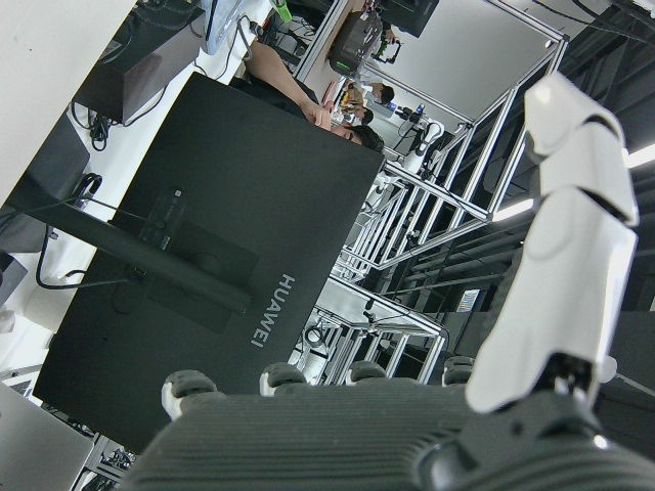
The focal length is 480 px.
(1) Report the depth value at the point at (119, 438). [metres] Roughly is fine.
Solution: Close to 0.66 m.
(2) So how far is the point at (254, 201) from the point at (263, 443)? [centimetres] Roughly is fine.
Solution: Around 60 cm.
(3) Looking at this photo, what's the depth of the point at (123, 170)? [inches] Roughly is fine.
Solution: 35 in, roughly.
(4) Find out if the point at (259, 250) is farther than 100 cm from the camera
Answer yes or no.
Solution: no
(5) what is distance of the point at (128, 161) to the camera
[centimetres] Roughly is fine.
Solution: Around 88 cm.
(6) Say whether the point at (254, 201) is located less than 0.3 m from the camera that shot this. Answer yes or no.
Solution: no
